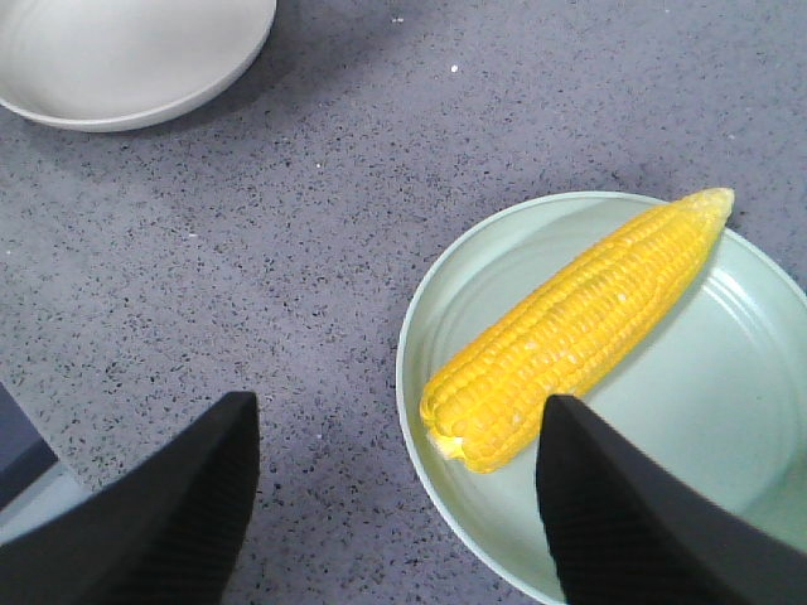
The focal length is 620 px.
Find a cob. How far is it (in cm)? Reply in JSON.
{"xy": [561, 339], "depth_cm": 25.8}
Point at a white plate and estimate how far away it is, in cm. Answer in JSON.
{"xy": [93, 66], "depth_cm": 40.4}
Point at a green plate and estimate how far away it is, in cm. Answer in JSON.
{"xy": [708, 396], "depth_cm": 29.1}
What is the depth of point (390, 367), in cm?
30.8
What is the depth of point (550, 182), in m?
0.356
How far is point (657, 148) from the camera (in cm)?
36.5
